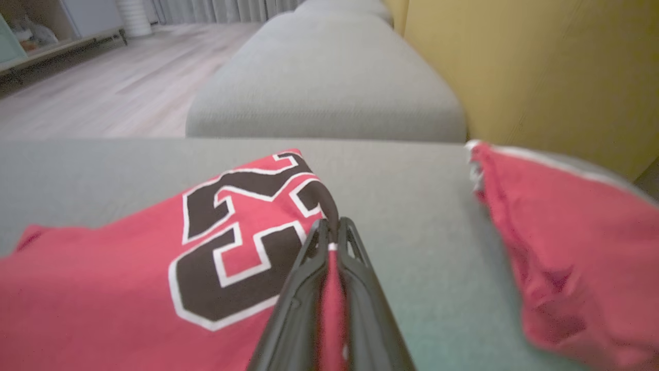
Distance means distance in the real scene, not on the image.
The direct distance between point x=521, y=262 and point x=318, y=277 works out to 5.3 in.
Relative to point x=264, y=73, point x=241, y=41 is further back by 69.8 in.
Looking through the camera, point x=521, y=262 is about 5.7 in away.
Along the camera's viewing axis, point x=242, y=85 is 19.2 in out.
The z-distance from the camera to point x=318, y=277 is 3.0 in.
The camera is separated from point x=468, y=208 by 8.3 in.
